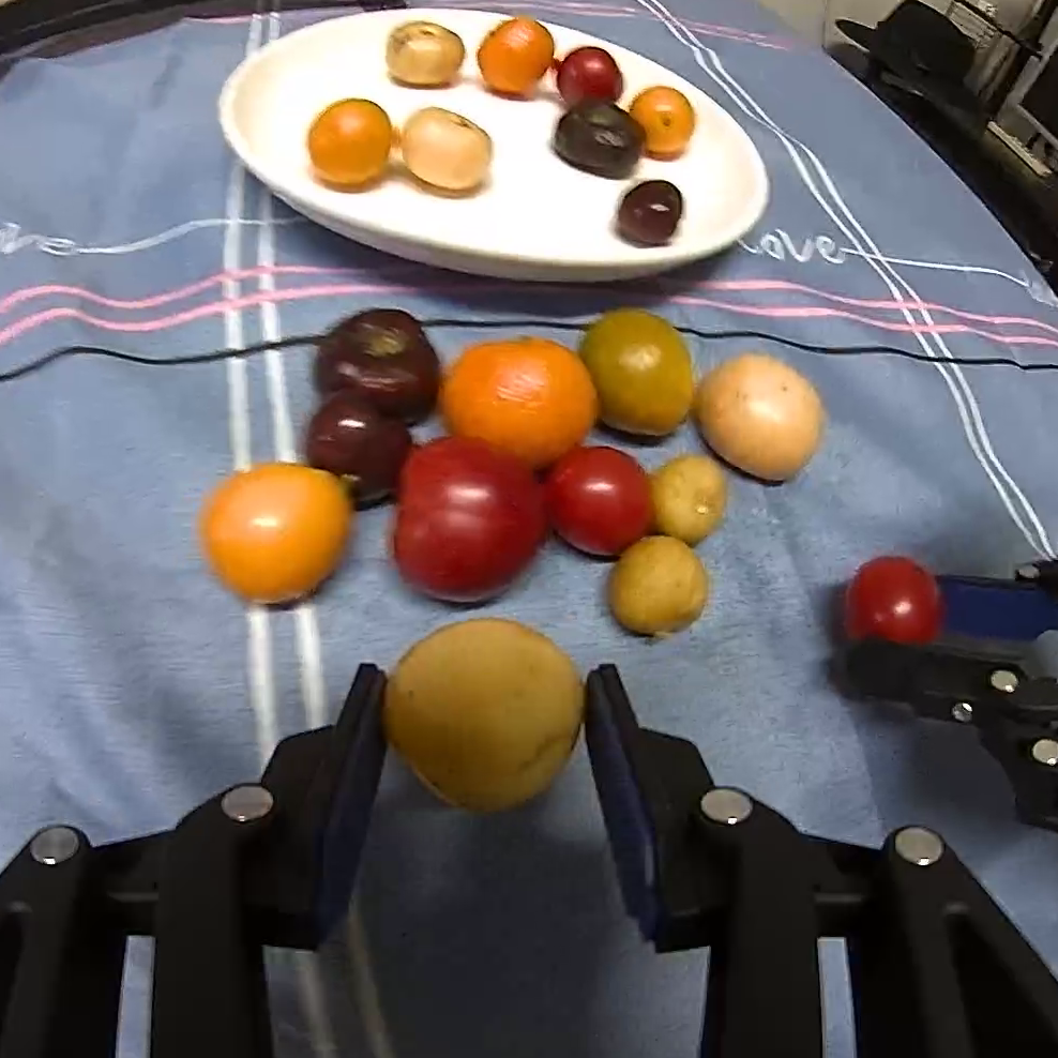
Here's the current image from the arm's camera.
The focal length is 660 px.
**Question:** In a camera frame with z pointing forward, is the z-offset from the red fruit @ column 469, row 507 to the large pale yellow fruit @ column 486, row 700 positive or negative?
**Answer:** negative

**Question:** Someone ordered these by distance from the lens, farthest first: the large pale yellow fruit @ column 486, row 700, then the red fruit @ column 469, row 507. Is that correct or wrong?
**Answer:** wrong

